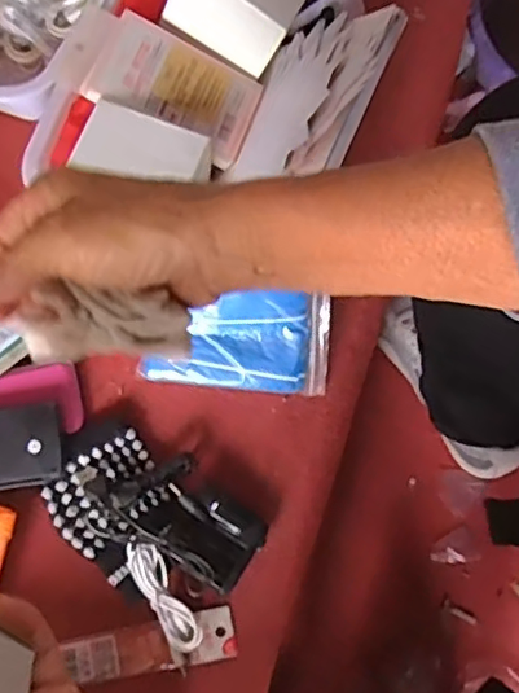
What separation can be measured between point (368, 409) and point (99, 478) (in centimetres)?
31.1

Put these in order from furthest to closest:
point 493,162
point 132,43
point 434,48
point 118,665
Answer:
point 434,48 > point 132,43 > point 118,665 > point 493,162

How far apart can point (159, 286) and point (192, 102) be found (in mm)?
343

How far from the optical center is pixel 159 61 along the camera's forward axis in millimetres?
587

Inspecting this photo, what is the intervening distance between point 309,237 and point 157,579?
327 millimetres

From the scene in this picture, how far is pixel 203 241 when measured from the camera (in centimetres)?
28.8

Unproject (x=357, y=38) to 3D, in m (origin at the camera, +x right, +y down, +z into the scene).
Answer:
(0.074, -0.231, 0.550)

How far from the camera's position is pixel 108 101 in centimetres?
56.6

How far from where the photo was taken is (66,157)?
1.841 ft

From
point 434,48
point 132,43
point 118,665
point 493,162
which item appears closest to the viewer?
point 493,162

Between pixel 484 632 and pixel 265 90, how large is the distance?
1.783 feet

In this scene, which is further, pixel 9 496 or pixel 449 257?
pixel 9 496

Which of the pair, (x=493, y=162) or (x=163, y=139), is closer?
(x=493, y=162)

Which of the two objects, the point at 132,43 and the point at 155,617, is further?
the point at 132,43

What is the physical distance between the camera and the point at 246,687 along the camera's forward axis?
0.528 meters

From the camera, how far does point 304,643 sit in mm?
679

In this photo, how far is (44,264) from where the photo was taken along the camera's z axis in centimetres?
29.0

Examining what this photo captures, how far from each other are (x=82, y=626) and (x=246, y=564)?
134 mm

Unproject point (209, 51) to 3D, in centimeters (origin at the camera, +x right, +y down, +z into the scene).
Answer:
(-4.3, -24.8, 61.1)

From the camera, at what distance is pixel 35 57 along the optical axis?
0.650 metres

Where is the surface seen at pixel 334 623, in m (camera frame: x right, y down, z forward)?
(0.072, 0.267, 0.688)

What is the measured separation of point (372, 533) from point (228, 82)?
0.450 meters

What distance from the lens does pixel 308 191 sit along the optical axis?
0.294 m
